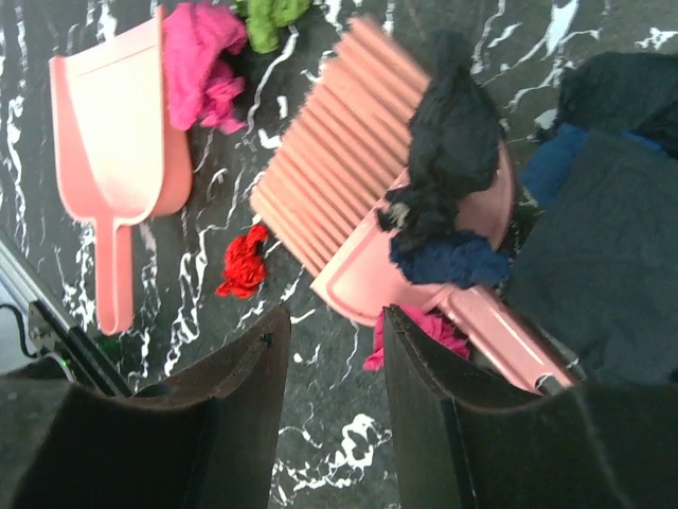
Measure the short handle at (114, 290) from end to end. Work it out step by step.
Actual span ≈ 7.4 cm
Edges: (114, 225), (114, 332)
Span in pixels = 332 − 225 = 107 px
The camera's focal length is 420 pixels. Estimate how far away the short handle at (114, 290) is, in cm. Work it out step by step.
Distance = focal length × actual span / span in pixels = 420 × 7.4 / 107 = 29.0 cm
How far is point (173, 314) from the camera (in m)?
0.331
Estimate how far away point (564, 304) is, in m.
0.127
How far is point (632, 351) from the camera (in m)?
0.124
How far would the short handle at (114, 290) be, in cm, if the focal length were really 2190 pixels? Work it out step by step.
Distance = focal length × actual span / span in pixels = 2190 × 7.4 / 107 = 151.5 cm
